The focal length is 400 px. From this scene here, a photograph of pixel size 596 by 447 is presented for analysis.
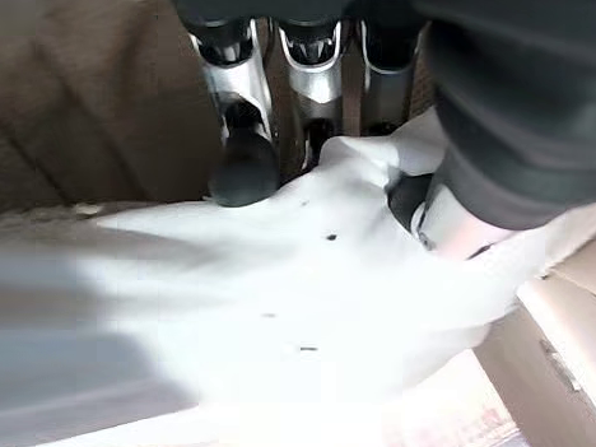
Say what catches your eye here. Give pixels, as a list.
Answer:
- duvet (296, 294)

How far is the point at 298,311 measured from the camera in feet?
0.527

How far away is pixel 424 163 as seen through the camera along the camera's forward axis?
0.131m

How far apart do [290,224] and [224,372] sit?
0.080m

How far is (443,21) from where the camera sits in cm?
6.1

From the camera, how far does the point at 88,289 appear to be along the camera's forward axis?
0.154 meters

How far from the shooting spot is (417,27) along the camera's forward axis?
117 mm

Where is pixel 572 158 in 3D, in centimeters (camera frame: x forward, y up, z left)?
(6.0, 1.0, -4.3)

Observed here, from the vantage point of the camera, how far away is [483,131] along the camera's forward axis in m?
0.070

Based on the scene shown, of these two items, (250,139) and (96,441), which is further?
(96,441)

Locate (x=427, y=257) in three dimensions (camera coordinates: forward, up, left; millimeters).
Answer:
(147, -13, -49)

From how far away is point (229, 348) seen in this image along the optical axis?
0.169 meters

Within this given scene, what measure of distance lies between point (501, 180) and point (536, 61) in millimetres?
25

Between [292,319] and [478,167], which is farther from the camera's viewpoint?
[292,319]

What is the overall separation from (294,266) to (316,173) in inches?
1.44

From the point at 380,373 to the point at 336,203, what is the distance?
10.2 centimetres

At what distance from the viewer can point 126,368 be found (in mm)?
167

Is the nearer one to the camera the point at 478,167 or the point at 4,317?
the point at 478,167
